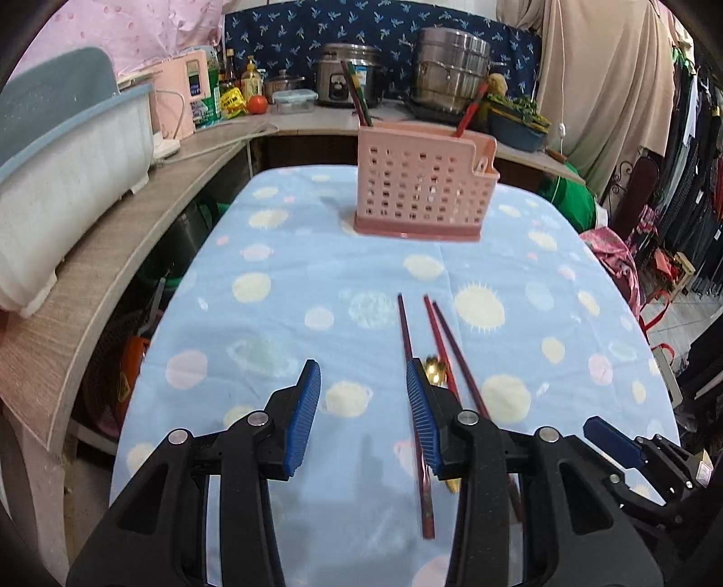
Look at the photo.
Estimate depth: the pink perforated plastic holder at (423, 190). I need it in centimeters. Answer in a sentence.
Seen from the camera, the pink perforated plastic holder at (423, 190) lies at a depth of 32.2 cm.

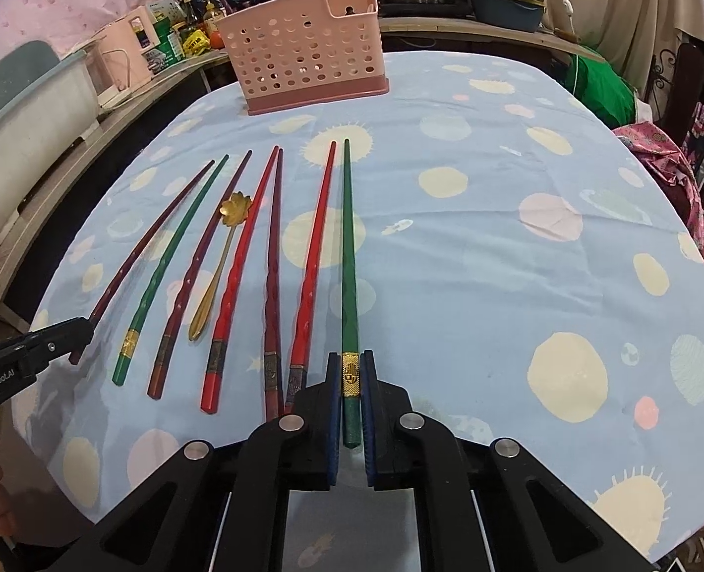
Estimate depth: the spoon at (214, 276). I need it in centimeters. Answer in a sentence.
Seen from the camera, the spoon at (214, 276) lies at a depth of 18.7 cm.

